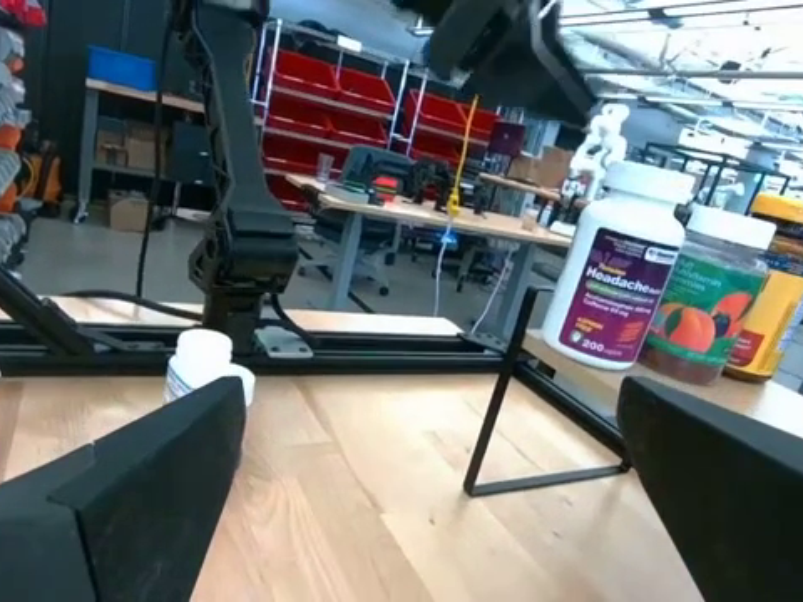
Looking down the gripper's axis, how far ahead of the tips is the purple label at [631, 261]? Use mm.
228 mm

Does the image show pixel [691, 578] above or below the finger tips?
below

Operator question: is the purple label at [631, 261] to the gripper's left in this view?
no

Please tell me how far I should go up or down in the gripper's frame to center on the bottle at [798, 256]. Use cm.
5 cm down

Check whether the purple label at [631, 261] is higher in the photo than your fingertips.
yes

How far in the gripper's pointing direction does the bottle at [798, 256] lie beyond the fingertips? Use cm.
28 cm

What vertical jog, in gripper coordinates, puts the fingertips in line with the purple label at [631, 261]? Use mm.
38 mm down

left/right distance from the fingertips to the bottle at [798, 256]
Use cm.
29 cm to the right

